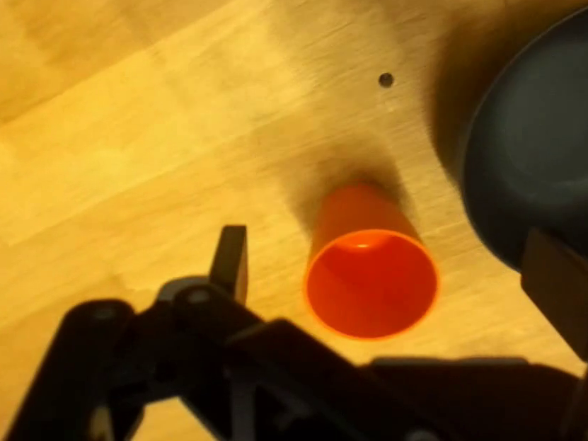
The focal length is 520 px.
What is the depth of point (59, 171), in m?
0.364
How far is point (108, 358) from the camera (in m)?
0.093
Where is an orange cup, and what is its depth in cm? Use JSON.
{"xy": [370, 287], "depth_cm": 34.0}
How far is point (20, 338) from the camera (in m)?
0.434
